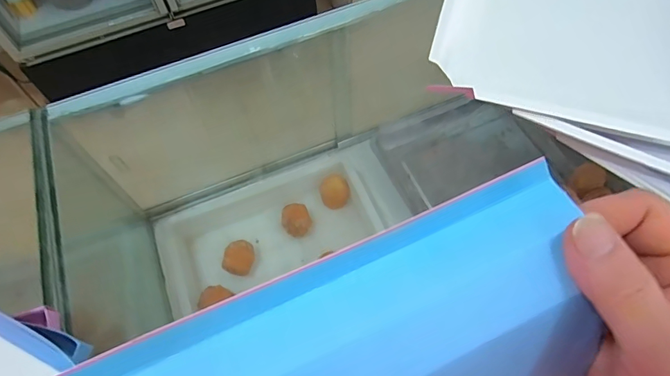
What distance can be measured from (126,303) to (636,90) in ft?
2.693

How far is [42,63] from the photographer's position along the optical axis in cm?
168.5

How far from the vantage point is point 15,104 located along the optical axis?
2028 mm

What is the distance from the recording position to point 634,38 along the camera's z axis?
554mm

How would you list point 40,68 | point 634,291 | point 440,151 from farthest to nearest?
point 40,68 > point 440,151 > point 634,291

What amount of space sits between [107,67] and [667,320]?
197.6 cm

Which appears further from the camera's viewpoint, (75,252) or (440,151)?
(440,151)

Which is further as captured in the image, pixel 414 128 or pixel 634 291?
pixel 414 128

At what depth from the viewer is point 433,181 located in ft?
2.978

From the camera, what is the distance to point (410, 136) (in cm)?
94.7

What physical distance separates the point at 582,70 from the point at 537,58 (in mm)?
58

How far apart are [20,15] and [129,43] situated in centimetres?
37.0

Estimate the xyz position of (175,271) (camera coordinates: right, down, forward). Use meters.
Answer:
(-0.279, 0.146, 0.769)

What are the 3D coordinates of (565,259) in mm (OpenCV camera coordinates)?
(93, 29, 178)

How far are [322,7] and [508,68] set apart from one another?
1.716 m

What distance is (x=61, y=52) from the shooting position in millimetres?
1692

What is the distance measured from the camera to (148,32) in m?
1.731

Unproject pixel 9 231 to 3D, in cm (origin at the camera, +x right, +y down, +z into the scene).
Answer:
(-46.6, 6.3, 63.0)

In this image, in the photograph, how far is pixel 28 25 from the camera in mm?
1642

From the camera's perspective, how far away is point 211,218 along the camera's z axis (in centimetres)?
87.6

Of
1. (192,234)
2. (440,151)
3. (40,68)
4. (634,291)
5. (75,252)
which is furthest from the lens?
(40,68)

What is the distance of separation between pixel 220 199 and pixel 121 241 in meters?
0.205

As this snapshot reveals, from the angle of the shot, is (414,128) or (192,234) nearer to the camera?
(192,234)
